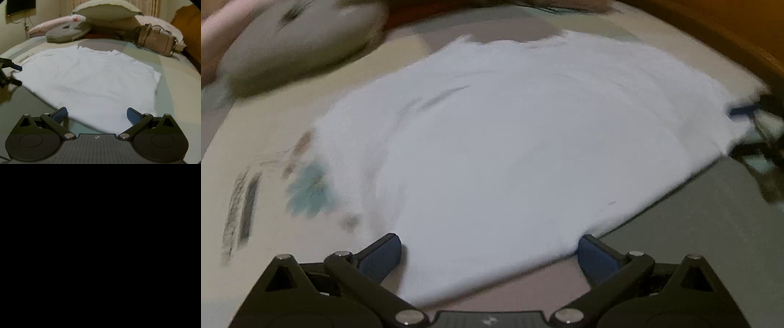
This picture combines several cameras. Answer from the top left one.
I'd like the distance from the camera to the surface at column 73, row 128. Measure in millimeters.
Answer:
Roughly 129 millimeters.
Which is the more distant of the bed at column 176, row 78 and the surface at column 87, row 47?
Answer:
The surface at column 87, row 47.
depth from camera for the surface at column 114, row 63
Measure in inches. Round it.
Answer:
Roughly 11 inches.
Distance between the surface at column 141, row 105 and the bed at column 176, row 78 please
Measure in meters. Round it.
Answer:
Roughly 0.21 meters.
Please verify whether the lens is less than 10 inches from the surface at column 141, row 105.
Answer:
Yes.
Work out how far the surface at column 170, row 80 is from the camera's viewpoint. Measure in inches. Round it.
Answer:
Roughly 9 inches.
